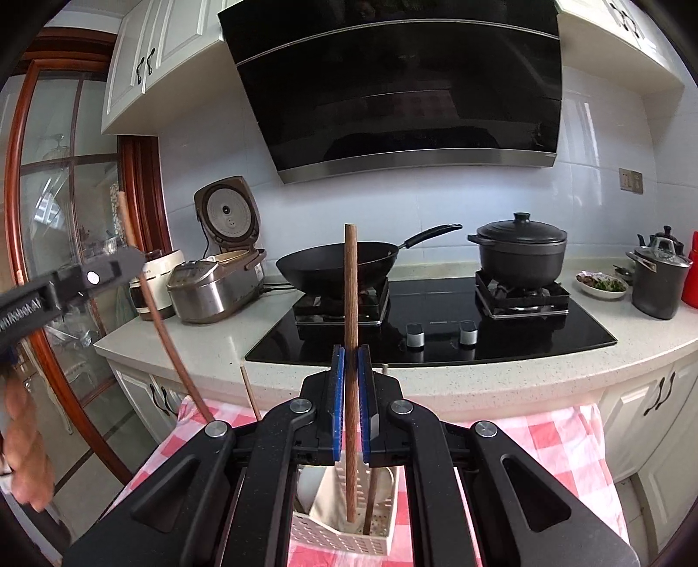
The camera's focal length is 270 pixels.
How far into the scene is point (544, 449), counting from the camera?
29.0 centimeters.
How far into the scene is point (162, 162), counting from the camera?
99.1 centimeters.
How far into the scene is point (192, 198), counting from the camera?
102.1 centimeters.
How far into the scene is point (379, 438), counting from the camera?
7.0 centimeters.
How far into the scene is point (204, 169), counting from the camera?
95.7 centimeters.
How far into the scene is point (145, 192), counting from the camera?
99.7 centimeters.
